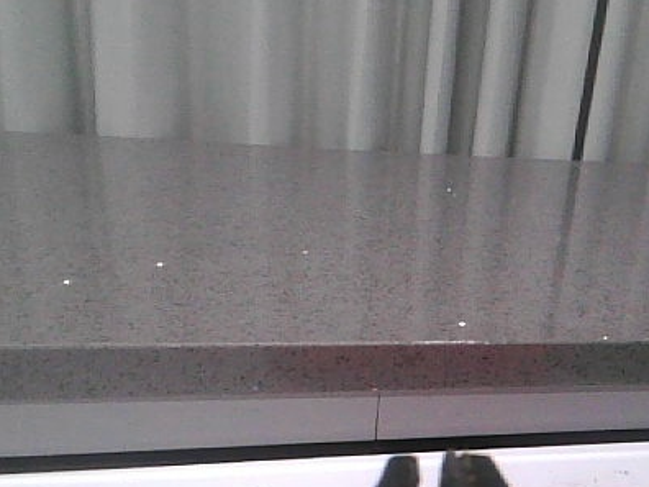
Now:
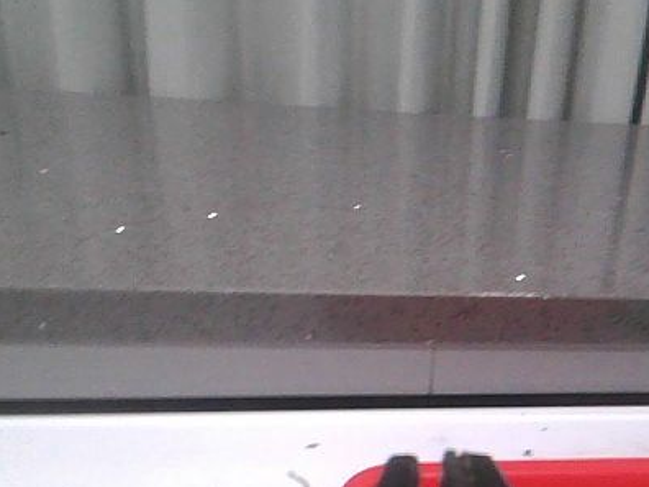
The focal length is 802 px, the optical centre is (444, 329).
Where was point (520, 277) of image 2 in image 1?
[463, 323]
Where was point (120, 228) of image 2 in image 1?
[67, 281]
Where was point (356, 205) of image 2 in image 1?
[304, 250]
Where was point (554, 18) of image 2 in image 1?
[498, 58]
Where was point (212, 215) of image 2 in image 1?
[160, 264]
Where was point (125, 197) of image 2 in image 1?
[71, 247]
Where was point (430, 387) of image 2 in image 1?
[374, 434]
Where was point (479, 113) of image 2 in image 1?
[426, 151]
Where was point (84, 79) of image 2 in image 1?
[30, 118]
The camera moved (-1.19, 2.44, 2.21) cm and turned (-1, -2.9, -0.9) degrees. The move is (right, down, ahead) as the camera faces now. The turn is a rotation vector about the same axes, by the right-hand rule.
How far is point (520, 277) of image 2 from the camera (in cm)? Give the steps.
In image 1: (463, 323)
Lens distortion: small
Without the rotation = (463, 323) rotated by (1, 2.9, 0.9) degrees = (504, 310)
Parallax in y = 310 - 277 = 33 px
Pixels from centre = 310 - 329 = -19 px
Depth = (focal length · move down - pixels from centre · move ahead) / parallax = (802 · 2.44 - (-19) · 2.21) / 33 = (1956.88 - (-41.99)) / 33 = 1998.87 / 33 = 60.6 cm
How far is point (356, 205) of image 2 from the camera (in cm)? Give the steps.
In image 1: (304, 250)
Lens distortion: small
Without the rotation = (304, 250) rotated by (1, 2.9, 0.9) degrees = (347, 235)
Parallax in y = 235 - 205 = 30 px
Pixels from centre = 235 - 329 = -94 px
Depth = (focal length · move down - pixels from centre · move ahead) / parallax = (802 · 2.44 - (-94) · 2.21) / 30 = (1956.88 - (-207.74)) / 30 = 2164.62 / 30 = 72.2 cm
